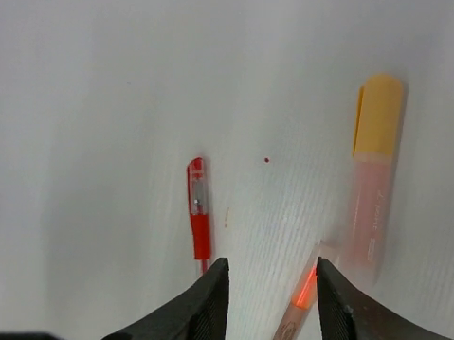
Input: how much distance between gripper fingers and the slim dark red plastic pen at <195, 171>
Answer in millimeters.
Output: 115
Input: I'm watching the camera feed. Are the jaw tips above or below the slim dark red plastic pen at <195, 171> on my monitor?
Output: below
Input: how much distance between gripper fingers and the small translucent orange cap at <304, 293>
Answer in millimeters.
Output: 80
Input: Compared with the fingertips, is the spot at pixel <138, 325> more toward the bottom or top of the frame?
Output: bottom
